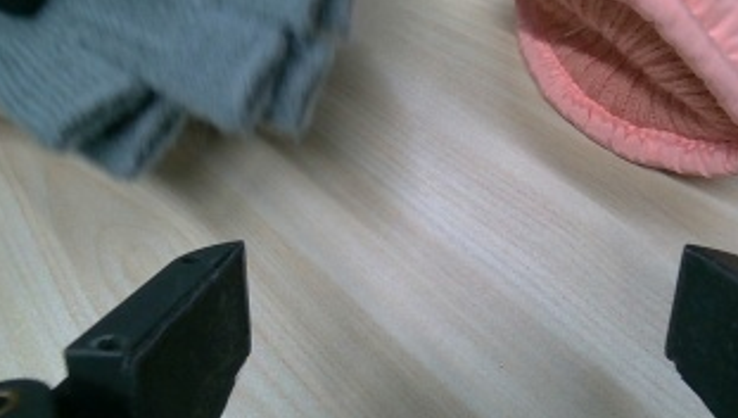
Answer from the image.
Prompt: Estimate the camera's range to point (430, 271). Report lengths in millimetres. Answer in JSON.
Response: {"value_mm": 138}

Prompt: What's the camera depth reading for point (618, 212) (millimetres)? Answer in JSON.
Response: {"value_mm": 136}

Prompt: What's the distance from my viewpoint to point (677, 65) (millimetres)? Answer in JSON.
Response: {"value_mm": 116}

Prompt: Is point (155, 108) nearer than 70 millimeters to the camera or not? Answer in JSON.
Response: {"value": false}

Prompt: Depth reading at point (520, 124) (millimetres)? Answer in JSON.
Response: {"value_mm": 156}

